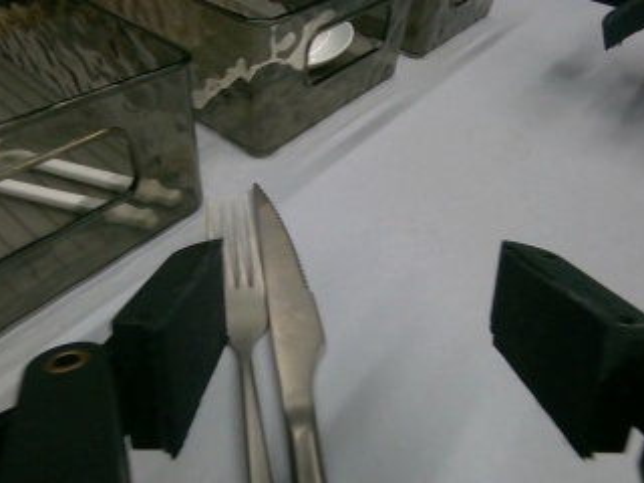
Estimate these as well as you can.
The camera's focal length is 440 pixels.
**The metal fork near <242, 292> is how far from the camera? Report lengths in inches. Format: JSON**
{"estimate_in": 7.5}

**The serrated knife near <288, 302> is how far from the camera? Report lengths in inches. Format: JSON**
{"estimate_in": 7.4}

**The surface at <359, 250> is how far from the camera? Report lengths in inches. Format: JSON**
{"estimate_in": 8.4}

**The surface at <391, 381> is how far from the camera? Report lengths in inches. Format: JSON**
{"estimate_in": 6.7}

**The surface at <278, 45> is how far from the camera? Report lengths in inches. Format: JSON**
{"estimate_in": 8.2}

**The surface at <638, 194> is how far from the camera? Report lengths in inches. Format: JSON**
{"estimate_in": 10.3}

